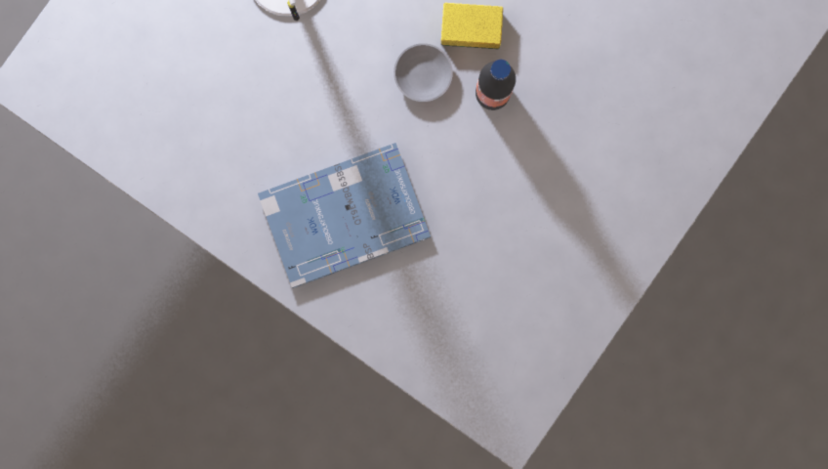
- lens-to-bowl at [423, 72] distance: 2.38 m
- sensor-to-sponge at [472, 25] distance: 2.35 m
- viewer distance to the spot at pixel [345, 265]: 2.35 m
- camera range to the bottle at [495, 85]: 2.21 m
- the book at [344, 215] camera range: 2.35 m
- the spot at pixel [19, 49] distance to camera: 2.39 m
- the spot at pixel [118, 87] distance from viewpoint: 2.39 m
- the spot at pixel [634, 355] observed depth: 3.07 m
